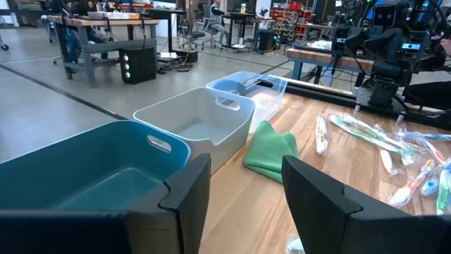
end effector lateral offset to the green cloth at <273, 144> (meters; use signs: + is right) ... 0.073
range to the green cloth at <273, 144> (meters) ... 0.419
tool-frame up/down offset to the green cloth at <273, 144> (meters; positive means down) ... 0.116
